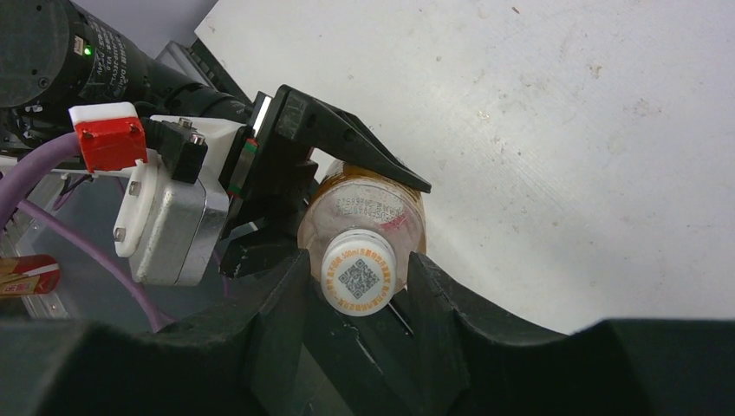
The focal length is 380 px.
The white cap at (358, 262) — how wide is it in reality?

28 millimeters

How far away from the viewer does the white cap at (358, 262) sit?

143 millimeters

